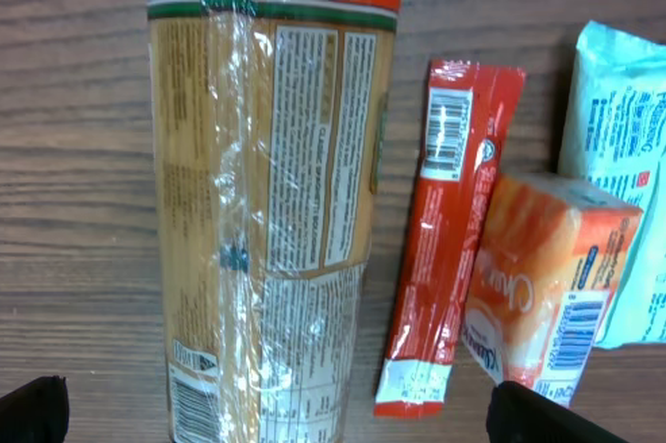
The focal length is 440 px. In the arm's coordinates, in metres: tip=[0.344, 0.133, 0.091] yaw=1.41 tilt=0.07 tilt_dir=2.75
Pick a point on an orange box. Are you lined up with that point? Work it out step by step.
Orange box: at (559, 231)
Going straight down, the gripper lands at: (279, 281)
Error right in the image ≈ 0.083 m
Error up in the image ≈ 0.024 m
Image right, in the arm's axes = (cos(yaw), sin(yaw)) = (cos(1.41), sin(1.41)) = (0.160, 0.987)
Image up, in the arm's axes = (-sin(yaw), cos(yaw)) = (-0.987, 0.160)
Move = error right · image right + error up · image up = 0.083 · (0.160, 0.987) + 0.024 · (-0.987, 0.160) = (-0.010, 0.086) m
New position = tip + move = (0.344, 0.133) + (-0.010, 0.086) = (0.334, 0.219) m
Distance to move = √((-0.010)² + 0.086²) = 0.087 m
Lined up (within 0.02 m)? 0.087 ≥ 0.02, so no
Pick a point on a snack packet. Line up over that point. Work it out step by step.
Snack packet: at (641, 130)
Going straight down, the gripper lands at: (279, 281)
Error right in the image ≈ 0.120 m
Error up in the image ≈ 0.050 m
Image right, in the arm's axes = (cos(yaw), sin(yaw)) = (cos(1.41), sin(1.41)) = (0.160, 0.987)
Image up, in the arm's axes = (-sin(yaw), cos(yaw)) = (-0.987, 0.160)
Move = error right · image right + error up · image up = 0.120 · (0.160, 0.987) + 0.050 · (-0.987, 0.160) = (-0.030, 0.126) m
New position = tip + move = (0.344, 0.133) + (-0.030, 0.126) = (0.314, 0.259) m
Distance to move = √((-0.030)² + 0.126²) = 0.130 m
Lined up already (within 0.02 m)? 0.130 ≥ 0.02, so no
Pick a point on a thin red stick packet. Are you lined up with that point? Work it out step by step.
Thin red stick packet: at (476, 89)
Going straight down, the gripper lands at: (279, 281)
Error right in the image ≈ 0.071 m
Error up in the image ≈ 0.062 m
Image right, in the arm's axes = (cos(yaw), sin(yaw)) = (cos(1.41), sin(1.41)) = (0.160, 0.987)
Image up, in the arm's axes = (-sin(yaw), cos(yaw)) = (-0.987, 0.160)
Move = error right · image right + error up · image up = 0.071 · (0.160, 0.987) + 0.062 · (-0.987, 0.160) = (-0.050, 0.080) m
New position = tip + move = (0.344, 0.133) + (-0.050, 0.080) = (0.294, 0.213) m
Distance to move = √((-0.050)² + 0.080²) = 0.094 m
Lined up (within 0.02 m)? 0.094 ≥ 0.02, so no
